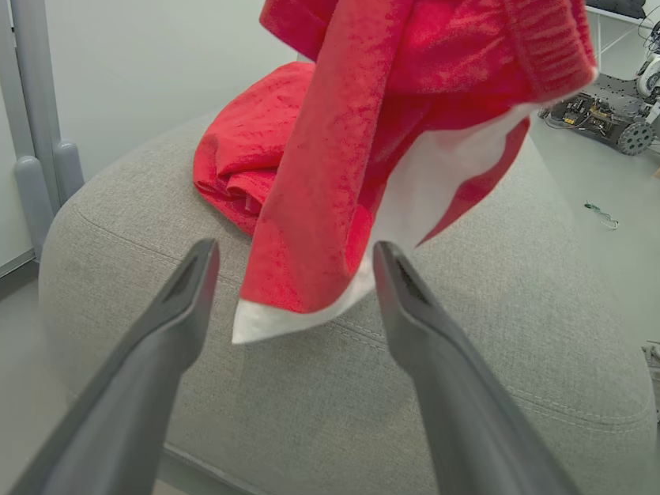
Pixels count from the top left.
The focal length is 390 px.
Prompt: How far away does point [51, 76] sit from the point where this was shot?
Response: Somewhere near 49cm.

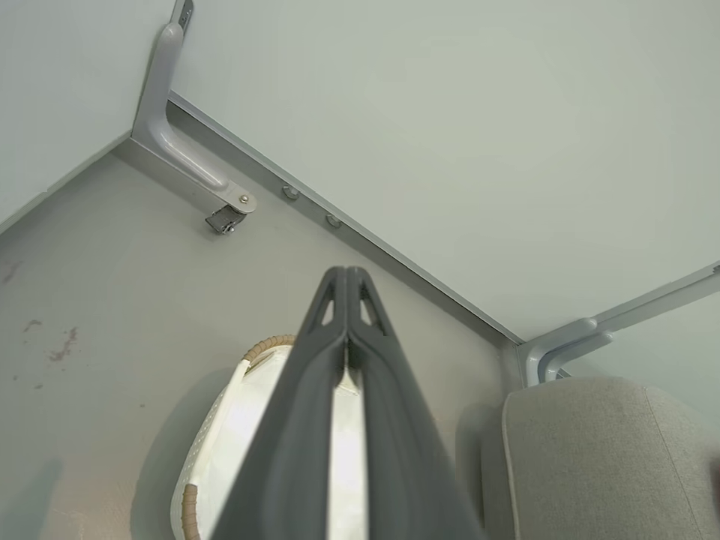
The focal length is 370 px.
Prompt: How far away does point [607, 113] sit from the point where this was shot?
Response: Somewhere near 52cm.

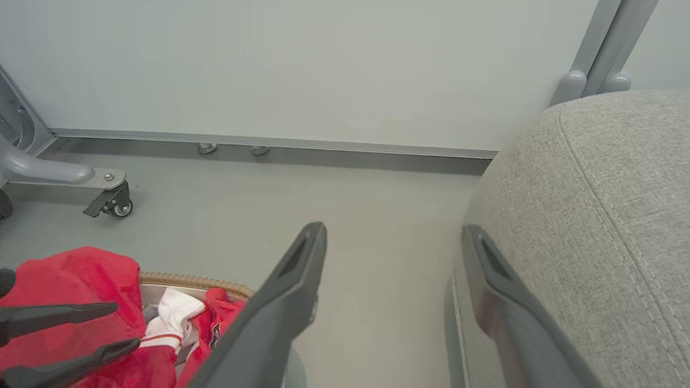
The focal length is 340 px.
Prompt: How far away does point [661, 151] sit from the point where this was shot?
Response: Somewhere near 18cm.

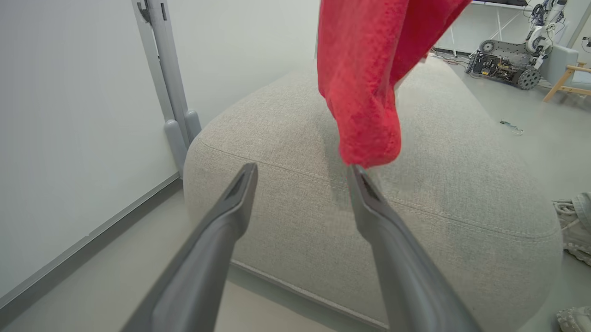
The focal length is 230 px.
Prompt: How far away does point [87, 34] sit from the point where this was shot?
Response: Somewhere near 37cm.

